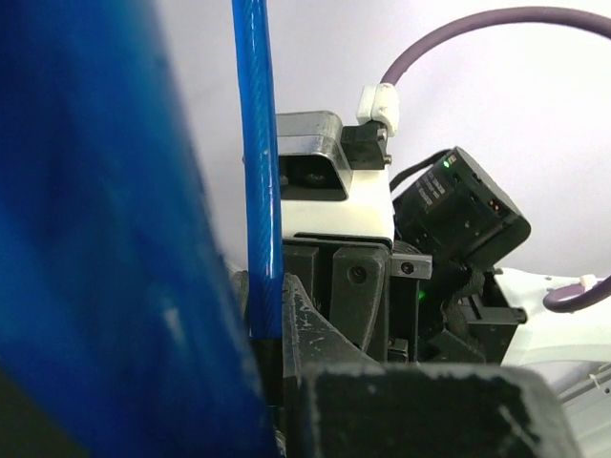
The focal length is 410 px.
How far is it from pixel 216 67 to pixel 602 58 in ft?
1.640

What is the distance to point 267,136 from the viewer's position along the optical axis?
0.109 meters

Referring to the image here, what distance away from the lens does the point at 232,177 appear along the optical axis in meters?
0.656

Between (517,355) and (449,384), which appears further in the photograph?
(517,355)

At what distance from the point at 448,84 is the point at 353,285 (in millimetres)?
464

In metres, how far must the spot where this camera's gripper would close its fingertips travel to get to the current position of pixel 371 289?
0.049

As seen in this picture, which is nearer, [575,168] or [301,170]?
[301,170]

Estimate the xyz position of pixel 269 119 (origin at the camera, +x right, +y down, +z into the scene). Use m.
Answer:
(-0.010, -0.029, 0.109)

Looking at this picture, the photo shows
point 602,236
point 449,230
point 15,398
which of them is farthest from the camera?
point 602,236

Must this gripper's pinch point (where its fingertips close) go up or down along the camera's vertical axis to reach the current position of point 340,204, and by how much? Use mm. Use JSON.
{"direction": "up", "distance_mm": 30}

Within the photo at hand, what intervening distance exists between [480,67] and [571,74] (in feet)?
0.368

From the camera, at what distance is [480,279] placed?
279 mm

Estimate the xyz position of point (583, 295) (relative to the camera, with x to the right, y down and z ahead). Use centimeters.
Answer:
(19.5, 4.7, 29.5)

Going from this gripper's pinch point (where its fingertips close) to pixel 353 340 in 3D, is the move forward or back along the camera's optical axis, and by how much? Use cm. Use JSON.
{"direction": "forward", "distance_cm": 2.8}

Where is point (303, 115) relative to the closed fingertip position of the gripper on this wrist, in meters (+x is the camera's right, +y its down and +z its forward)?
(0.012, -0.068, 0.031)

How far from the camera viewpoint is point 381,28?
0.532m

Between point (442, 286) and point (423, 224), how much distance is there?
0.053 metres

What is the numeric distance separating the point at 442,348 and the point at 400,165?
0.385m

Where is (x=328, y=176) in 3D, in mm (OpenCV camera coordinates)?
(10, -23, 182)

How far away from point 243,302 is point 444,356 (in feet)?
0.681

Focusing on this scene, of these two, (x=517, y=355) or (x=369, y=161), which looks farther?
(x=517, y=355)

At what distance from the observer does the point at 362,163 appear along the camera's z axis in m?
0.190

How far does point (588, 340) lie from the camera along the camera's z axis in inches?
11.66

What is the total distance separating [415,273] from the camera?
0.621 feet

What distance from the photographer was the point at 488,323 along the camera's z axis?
0.920ft

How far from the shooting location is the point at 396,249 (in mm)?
204

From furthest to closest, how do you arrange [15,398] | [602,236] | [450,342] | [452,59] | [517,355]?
[602,236]
[452,59]
[517,355]
[450,342]
[15,398]
